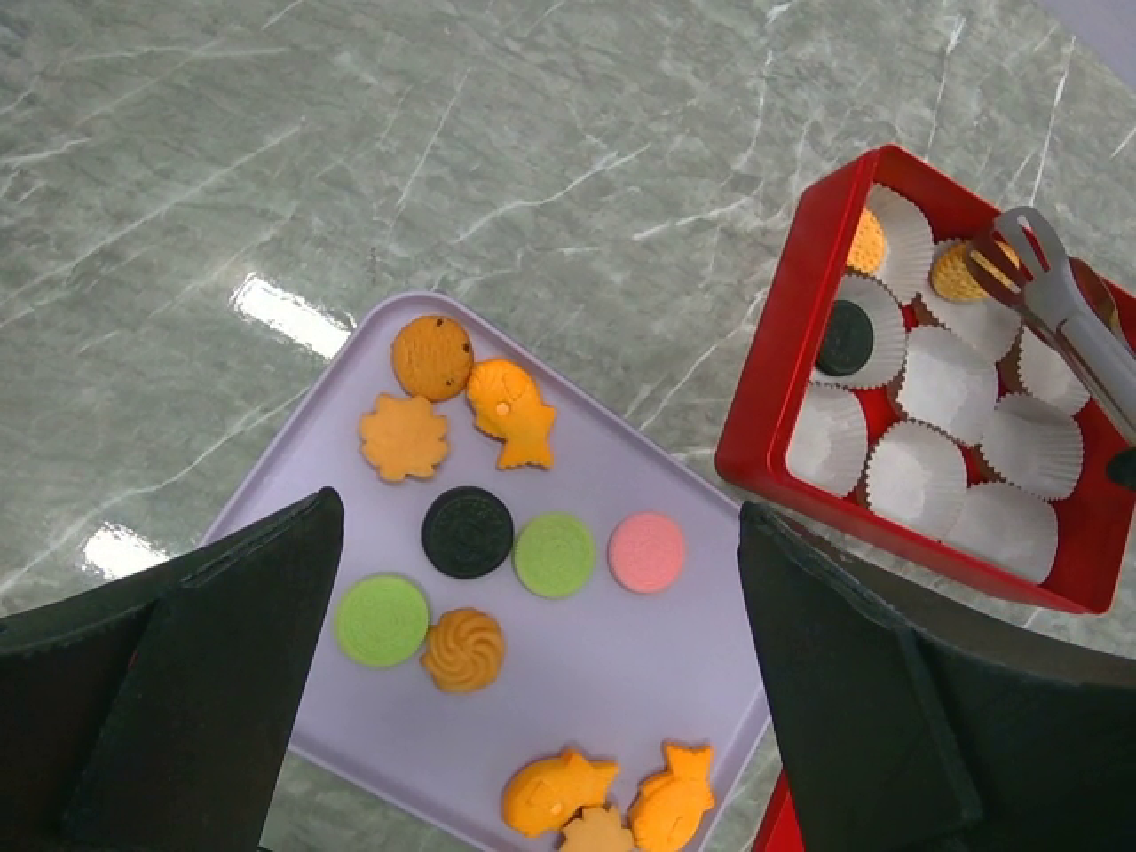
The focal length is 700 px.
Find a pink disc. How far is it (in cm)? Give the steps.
Location: (645, 549)
Endpoints: (646, 512), (646, 591)
Span in pixels = 591 - 512 = 79 px
Actual span: about 4.3 cm
Distance = focal length * actual span / span in pixels = 700 * 4.3 / 79 = 38.1 cm
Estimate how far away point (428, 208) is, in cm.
36.1
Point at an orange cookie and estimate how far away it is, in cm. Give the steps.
Location: (432, 350)
Endpoints: (433, 316), (433, 400)
Span in pixels = 400 - 316 = 84 px
Actual span: about 4.2 cm
Distance = focal length * actual span / span in pixels = 700 * 4.2 / 84 = 35.0 cm
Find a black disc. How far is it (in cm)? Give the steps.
Location: (467, 528)
Endpoints: (423, 532), (513, 532)
Span in pixels = 513 - 423 = 90 px
Actual span: about 4.5 cm
Distance = focal length * actual span / span in pixels = 700 * 4.5 / 90 = 35.0 cm
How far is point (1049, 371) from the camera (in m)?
0.466
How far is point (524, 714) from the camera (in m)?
0.361
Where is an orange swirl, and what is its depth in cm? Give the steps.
Location: (464, 655)
Endpoints: (463, 609), (463, 691)
Span in pixels = 691 - 609 = 82 px
Actual span: about 4.0 cm
Distance = focal length * actual span / span in pixels = 700 * 4.0 / 82 = 34.1 cm
